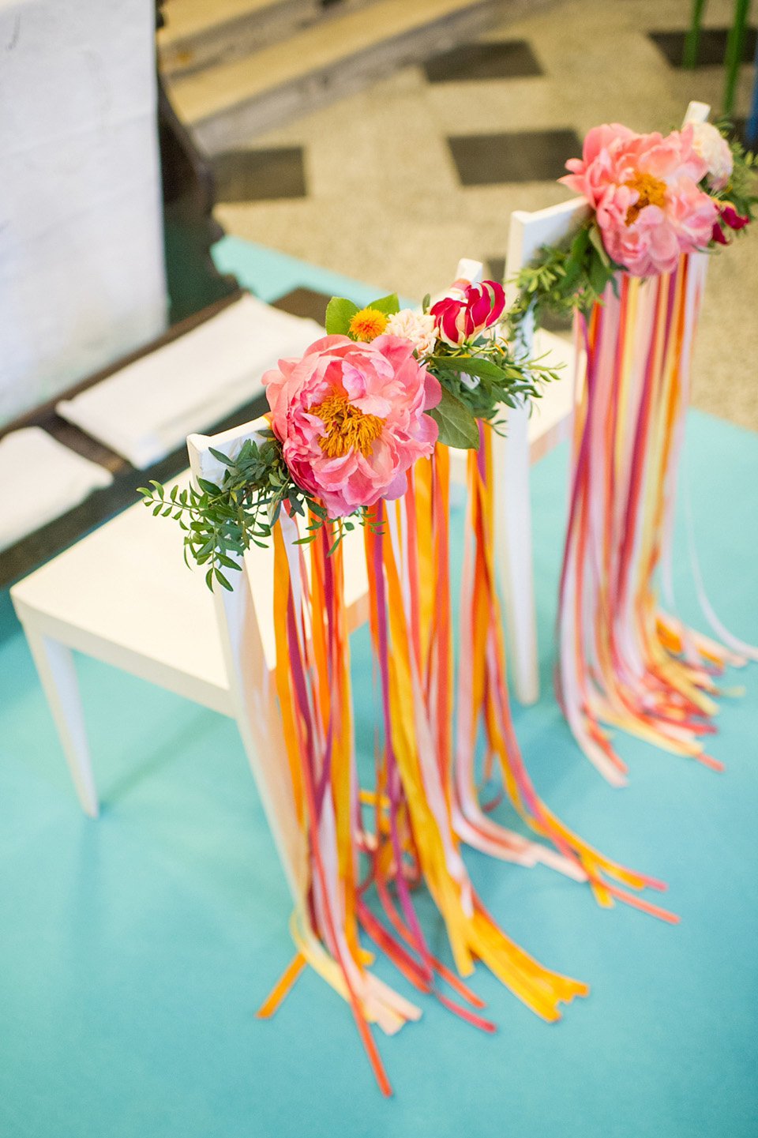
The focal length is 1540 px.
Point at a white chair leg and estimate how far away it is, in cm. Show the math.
Location: (515, 552)
Edges: (509, 411), (525, 702)
Span in pixels = √((525 − 509)² + (702 − 411)²) = 291 px
Physical span ≈ 35.9 cm
Distance = focal length × physical span ÷ span in pixels = 1540 × 35.9 ÷ 291 = 190.0 cm
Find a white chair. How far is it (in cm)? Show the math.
Location: (535, 435)
Edges: (517, 694), (695, 103)
Span in pixels = √((695 − 517)² + (694 − 103)²) = 617 px
Physical span ≈ 75.8 cm
Distance = focal length × physical span ÷ span in pixels = 1540 × 75.8 ÷ 617 = 189.2 cm
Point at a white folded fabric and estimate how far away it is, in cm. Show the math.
Location: (190, 381)
Edges: (92, 435), (313, 321)
Span in pixels = √((313 − 92)² + (435 − 321)²) = 249 px
Physical span ≈ 36.4 cm
Distance = focal length × physical span ÷ span in pixels = 1540 × 36.4 ÷ 249 = 225.1 cm
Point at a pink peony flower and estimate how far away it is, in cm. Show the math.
Location: (352, 419)
Edges: (334, 516), (377, 337)
Span in pixels = √((377 − 334)² + (516 − 337)²) = 184 px
Physical span ≈ 16.3 cm
Distance = focal length × physical span ÷ span in pixels = 1540 × 16.3 ÷ 184 = 136.4 cm
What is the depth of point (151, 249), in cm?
236.4
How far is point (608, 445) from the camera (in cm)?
183.1
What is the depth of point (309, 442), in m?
1.350
